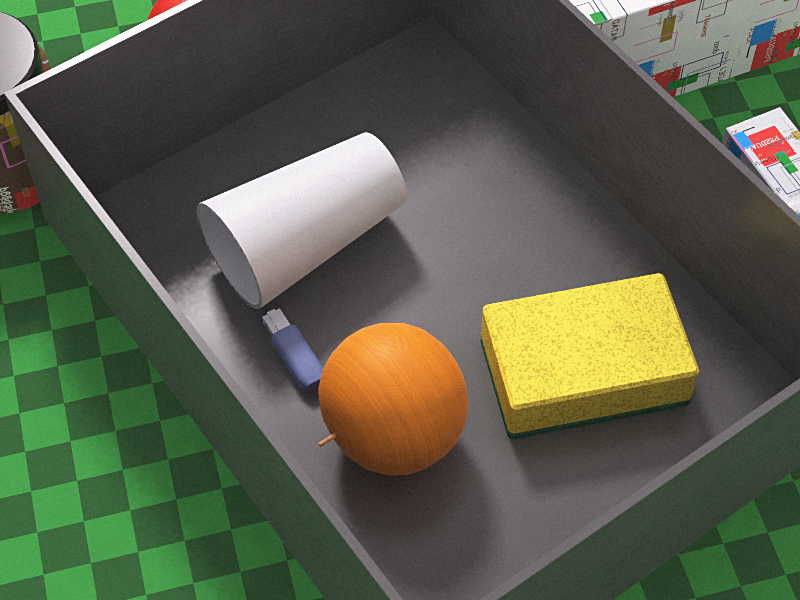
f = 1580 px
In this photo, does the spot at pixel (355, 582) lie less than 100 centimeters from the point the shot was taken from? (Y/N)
Y
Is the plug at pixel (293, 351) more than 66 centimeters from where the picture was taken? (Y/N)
Y
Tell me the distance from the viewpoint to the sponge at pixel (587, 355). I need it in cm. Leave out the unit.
87.7
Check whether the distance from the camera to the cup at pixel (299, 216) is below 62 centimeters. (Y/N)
N
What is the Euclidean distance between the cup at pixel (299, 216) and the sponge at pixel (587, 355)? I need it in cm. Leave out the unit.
18.2
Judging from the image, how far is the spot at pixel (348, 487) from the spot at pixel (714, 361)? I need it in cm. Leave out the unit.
22.7
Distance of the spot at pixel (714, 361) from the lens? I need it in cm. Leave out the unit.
91.8
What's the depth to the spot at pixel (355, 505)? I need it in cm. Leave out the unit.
86.8
